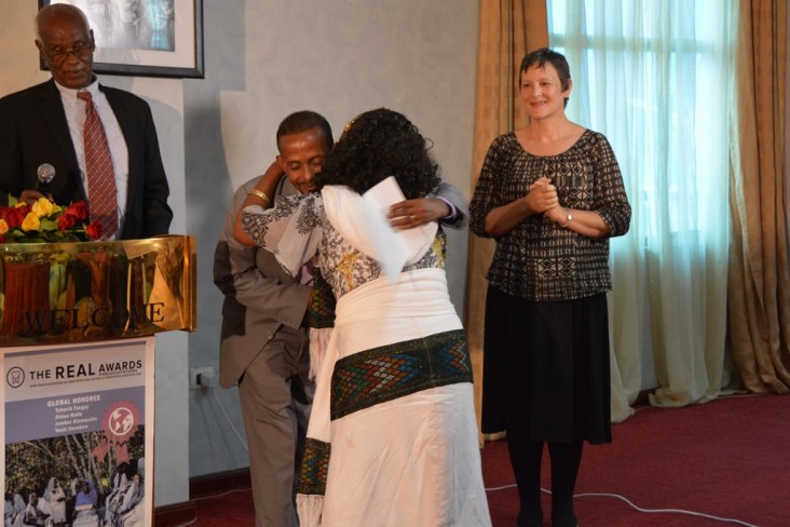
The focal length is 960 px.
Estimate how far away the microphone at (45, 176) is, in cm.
218.6
